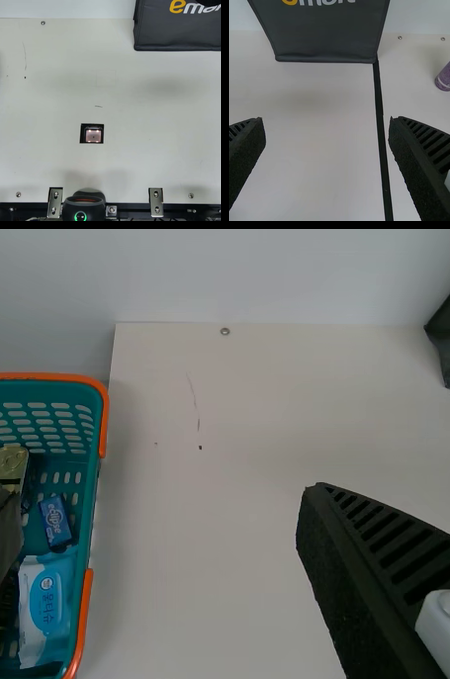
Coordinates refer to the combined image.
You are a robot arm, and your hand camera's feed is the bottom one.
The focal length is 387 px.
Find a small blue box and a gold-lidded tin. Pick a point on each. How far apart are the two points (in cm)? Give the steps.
Small blue box: pixel (54, 522), depth ≈ 57.1 cm
Gold-lidded tin: pixel (11, 464), depth ≈ 58.8 cm
Offset in the image plane ≈ 11.3 cm
Depth offset = 58.8 − 57.1 = 1.7 cm
Total distance = √(offset in the image plane² + depth offset²) = √(11.3² + 1.7²) = 11.4 cm
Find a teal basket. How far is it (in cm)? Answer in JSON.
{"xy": [88, 516], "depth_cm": 40.6}
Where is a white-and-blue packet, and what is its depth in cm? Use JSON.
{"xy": [45, 609], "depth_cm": 48.7}
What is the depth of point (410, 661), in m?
0.063
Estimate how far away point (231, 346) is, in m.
0.576
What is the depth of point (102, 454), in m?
0.427
